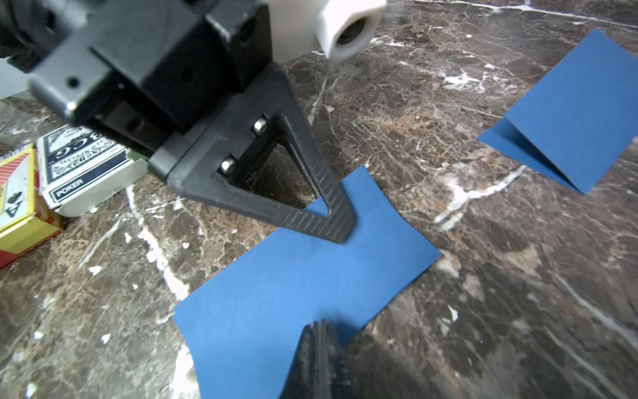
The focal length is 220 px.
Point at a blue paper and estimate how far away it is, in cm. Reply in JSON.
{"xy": [302, 279], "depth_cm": 11.1}
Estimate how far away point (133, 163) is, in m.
0.170
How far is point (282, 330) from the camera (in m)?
0.102
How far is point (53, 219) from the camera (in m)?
0.155
